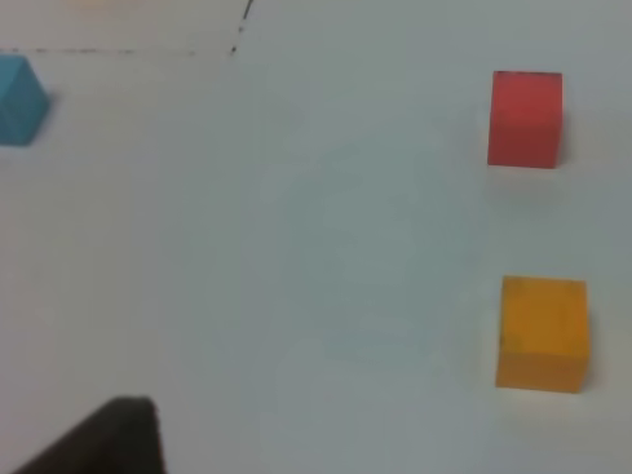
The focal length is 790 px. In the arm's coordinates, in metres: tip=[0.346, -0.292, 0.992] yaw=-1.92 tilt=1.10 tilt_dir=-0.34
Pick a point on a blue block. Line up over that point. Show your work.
Blue block: pixel (20, 97)
Spot straight below the gripper: below the image
Offset right in the image: about -0.227 m
Offset up in the image: about 0.317 m
Image right, in the arm's axes = (cos(yaw), sin(yaw)) = (cos(-1.92), sin(-1.92)) = (-0.342, -0.940)
Image up, in the arm's axes = (-sin(yaw), cos(yaw)) = (0.940, -0.342)
Move = offset right * image right + offset up * image up = -0.227 * (-0.342, -0.940) + 0.317 * (0.940, -0.342) = (0.376, 0.105) m
Target = tip + move = (0.346, -0.292) + (0.376, 0.105) = (0.722, -0.187) m
Length of the move = sqrt(0.376^2 + 0.105^2) = 0.390 m
Lined up before the move (within 0.02 m)? 0.390 >= 0.02, so no
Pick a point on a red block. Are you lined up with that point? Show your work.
Red block: pixel (527, 100)
Spot straight below the gripper: below the image
Offset right in the image: about 0.073 m
Offset up in the image: about 0.287 m
Image right, in the arm's axes = (cos(yaw), sin(yaw)) = (cos(-1.92), sin(-1.92)) = (-0.342, -0.940)
Image up, in the arm's axes = (-sin(yaw), cos(yaw)) = (0.940, -0.342)
Move = offset right * image right + offset up * image up = 0.073 * (-0.342, -0.940) + 0.287 * (0.940, -0.342) = (0.245, -0.167) m
Target = tip + move = (0.346, -0.292) + (0.245, -0.167) = (0.591, -0.459) m
Length of the move = sqrt(0.245^2 + (-0.167)^2) = 0.297 m
Lined up (within 0.02 m)? 0.297 >= 0.02, so no
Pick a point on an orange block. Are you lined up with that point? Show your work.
Orange block: pixel (544, 319)
Spot straight below the gripper: below the image
Offset right in the image: about 0.065 m
Offset up in the image: about 0.145 m
Image right, in the arm's axes = (cos(yaw), sin(yaw)) = (cos(-1.92), sin(-1.92)) = (-0.342, -0.940)
Image up, in the arm's axes = (-sin(yaw), cos(yaw)) = (0.940, -0.342)
Move = offset right * image right + offset up * image up = 0.065 * (-0.342, -0.940) + 0.145 * (0.940, -0.342) = (0.114, -0.111) m
Target = tip + move = (0.346, -0.292) + (0.114, -0.111) = (0.460, -0.403) m
Length of the move = sqrt(0.114^2 + (-0.111)^2) = 0.159 m
Lined up (within 0.02 m)? 0.159 >= 0.02, so no
